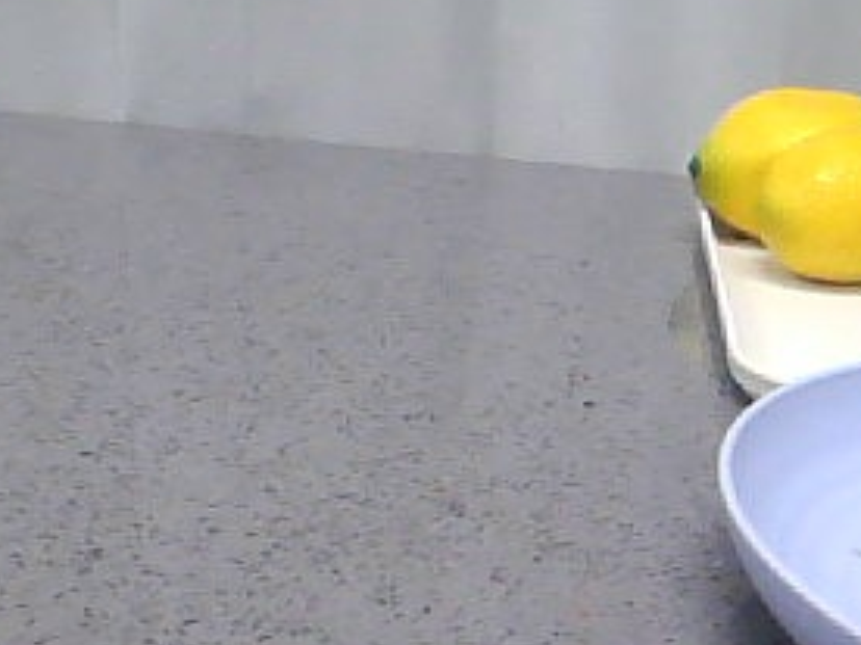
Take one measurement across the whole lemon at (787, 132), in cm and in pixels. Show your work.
True size ~ 6.8 cm
Opposite edges: (706, 200), (838, 91)
Apparent size = sqrt((838 - 706)**2 + (200 - 91)**2) = 171 px
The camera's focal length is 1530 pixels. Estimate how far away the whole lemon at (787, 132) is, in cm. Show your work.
Depth = focal length * true size / apparent size = 1530 * 6.8 / 171 = 60.8 cm
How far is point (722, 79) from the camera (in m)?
0.746
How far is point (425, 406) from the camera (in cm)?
43.8
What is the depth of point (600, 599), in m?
0.336
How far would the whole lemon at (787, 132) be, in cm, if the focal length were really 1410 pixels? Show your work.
Depth = focal length * true size / apparent size = 1410 * 6.8 / 171 = 56.1 cm
